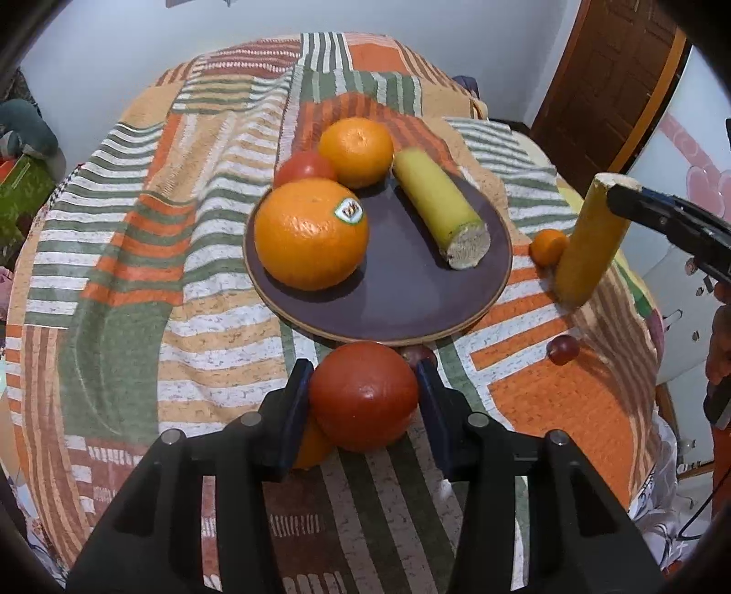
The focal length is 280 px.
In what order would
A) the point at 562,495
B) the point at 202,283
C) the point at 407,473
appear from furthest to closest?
1. the point at 202,283
2. the point at 407,473
3. the point at 562,495

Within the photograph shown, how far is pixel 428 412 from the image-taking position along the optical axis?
92 mm

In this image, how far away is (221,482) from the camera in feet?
0.16

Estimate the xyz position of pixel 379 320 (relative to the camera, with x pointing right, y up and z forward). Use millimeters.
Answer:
(7, -15, 159)

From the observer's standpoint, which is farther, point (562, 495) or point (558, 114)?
point (558, 114)

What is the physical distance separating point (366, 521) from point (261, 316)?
0.13 meters

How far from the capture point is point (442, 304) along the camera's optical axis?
6.53 inches

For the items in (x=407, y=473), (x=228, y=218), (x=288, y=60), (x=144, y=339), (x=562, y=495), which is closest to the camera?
(x=562, y=495)

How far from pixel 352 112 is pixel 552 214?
0.886ft

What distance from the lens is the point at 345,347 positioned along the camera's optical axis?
0.372 ft

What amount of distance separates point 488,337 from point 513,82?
2.07 metres

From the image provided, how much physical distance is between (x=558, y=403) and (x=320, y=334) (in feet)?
0.50

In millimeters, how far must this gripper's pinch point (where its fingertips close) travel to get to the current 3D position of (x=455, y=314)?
62

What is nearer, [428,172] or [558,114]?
[428,172]

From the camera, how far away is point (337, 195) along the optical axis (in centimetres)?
14.4

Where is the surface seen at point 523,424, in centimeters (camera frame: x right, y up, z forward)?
(8.7, -7.2, 12.6)

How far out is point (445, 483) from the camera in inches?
4.40

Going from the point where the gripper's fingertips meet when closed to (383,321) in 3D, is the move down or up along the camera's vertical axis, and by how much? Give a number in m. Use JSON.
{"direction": "up", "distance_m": 0.020}

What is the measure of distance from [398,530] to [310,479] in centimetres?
5.0

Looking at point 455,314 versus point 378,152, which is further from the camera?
point 378,152

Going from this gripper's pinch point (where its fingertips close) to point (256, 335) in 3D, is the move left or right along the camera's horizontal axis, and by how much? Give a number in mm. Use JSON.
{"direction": "left", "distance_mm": 64}

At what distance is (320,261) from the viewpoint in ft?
0.46

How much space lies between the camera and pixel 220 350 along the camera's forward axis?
0.488 feet

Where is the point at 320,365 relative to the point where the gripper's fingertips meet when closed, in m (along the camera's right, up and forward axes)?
(-0.018, 0.007, -0.023)

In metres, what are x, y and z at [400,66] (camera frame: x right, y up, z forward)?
(0.066, 0.448, 0.416)

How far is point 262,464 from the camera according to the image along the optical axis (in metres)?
0.06
